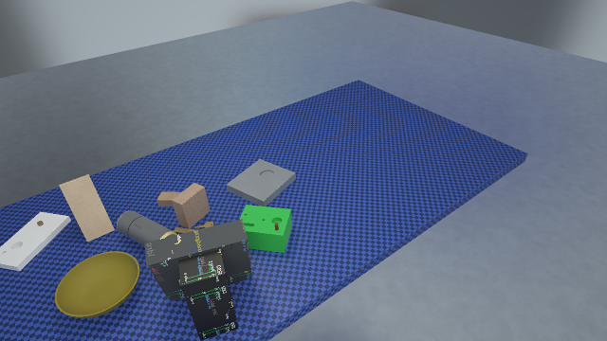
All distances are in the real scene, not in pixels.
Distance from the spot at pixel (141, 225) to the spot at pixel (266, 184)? 0.30m.
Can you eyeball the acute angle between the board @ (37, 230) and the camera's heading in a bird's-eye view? 14 deg.
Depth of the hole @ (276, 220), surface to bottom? 0.01m.
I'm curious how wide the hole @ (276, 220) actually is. 0.02m.
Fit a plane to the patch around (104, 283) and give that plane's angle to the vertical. 89 deg.
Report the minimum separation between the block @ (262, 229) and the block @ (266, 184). 0.05m.
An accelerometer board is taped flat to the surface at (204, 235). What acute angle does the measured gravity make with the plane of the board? 73 deg.
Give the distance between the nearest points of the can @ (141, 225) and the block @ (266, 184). 0.19m.
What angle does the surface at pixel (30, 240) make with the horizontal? 0 deg.
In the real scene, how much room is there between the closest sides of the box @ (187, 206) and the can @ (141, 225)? 0.04m.
